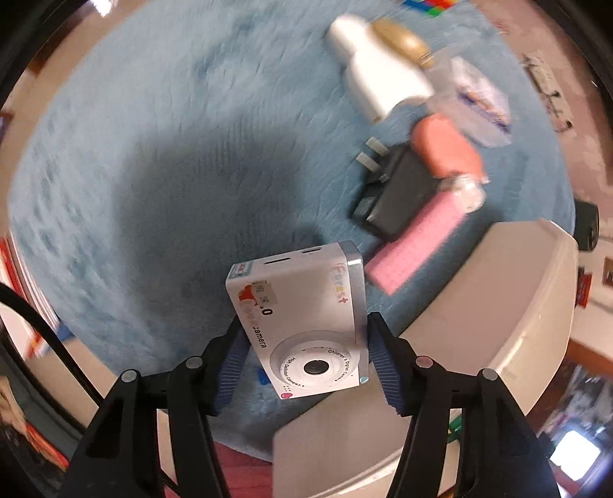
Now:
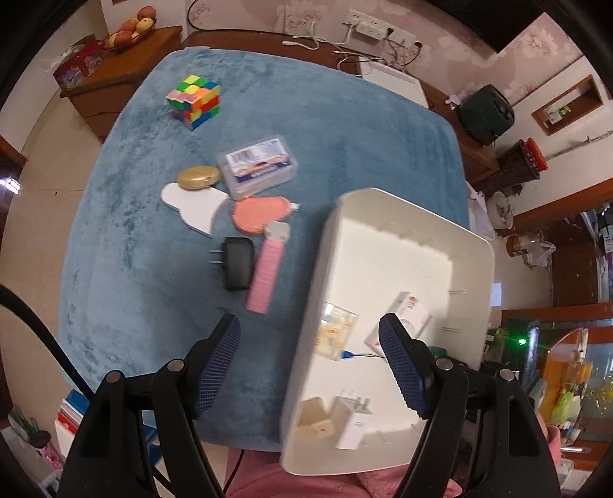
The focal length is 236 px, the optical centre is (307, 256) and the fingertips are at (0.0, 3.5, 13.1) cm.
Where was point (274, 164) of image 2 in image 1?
[495, 117]
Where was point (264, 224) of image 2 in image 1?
[456, 171]
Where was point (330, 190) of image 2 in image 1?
[505, 191]
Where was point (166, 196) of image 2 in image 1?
[346, 28]
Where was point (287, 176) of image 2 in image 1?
[492, 141]
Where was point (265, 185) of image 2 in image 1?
[469, 127]
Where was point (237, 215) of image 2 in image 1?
[432, 127]
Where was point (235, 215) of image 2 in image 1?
[429, 125]
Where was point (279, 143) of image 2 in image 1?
[505, 102]
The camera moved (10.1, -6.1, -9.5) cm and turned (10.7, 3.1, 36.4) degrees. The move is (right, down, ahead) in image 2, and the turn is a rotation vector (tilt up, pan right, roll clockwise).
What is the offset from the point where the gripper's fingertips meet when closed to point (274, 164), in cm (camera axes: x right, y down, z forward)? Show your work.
Same point in image 1: (495, 117)
Lens distortion: too large to triangulate
Depth ≈ 26.2 cm
Right of the camera ≈ -3.9 cm
Down from the camera ≈ -10.9 cm
Offset = (right, down, depth) - fingertips = (-3.9, -10.9, 26.2) - (0.0, 3.5, 13.1) = (-3.9, -14.4, 13.1) cm
If I closed now, would that point be between the fingertips? no
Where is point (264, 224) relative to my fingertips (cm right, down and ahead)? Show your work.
Same point in image 1: (456, 171)
Lens distortion: too large to triangulate
Depth ≈ 26.4 cm
Right of the camera = (x - centre x) × depth / focal length = (264 - 307) × 26.4 / 236 = -4.8 cm
Down from the camera = (y - centre y) × depth / focal length = (224 - 256) × 26.4 / 236 = -3.6 cm
Offset = (right, down, depth) - fingertips = (-4.8, -3.6, 26.4) - (0.0, 3.5, 13.1) = (-4.8, -7.1, 13.3) cm
If I closed now, would that point be between the fingertips? no
